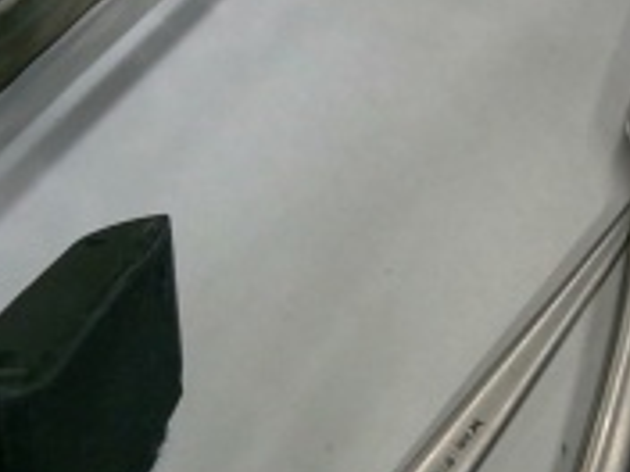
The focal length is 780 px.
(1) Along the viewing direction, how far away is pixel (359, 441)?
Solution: 17.9 cm
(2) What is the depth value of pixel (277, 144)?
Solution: 20.4 cm
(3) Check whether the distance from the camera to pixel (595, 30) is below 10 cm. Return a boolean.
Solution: false
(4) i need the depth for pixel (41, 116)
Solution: 20.0 cm
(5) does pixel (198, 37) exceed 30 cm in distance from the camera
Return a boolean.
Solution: false
